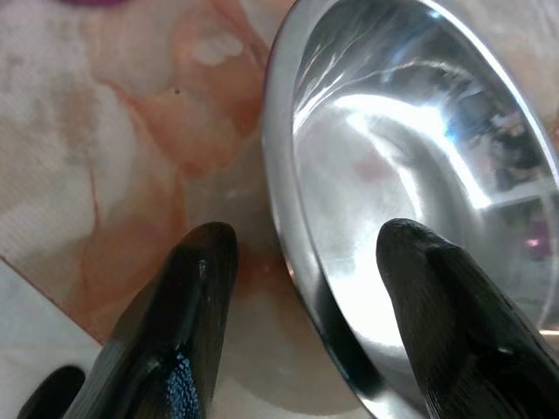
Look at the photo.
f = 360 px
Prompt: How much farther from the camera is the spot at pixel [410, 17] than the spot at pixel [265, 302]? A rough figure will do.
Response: I'd say 27 mm.

